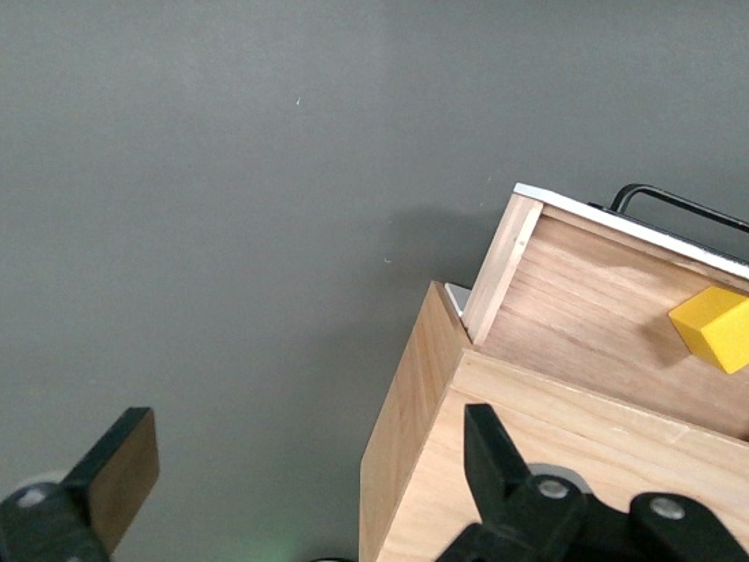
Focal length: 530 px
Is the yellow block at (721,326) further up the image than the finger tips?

yes

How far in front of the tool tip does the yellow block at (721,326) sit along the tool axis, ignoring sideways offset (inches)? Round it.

11 inches

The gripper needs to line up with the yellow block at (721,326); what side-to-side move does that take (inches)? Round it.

13 inches to the right

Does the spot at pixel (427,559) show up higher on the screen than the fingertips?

no

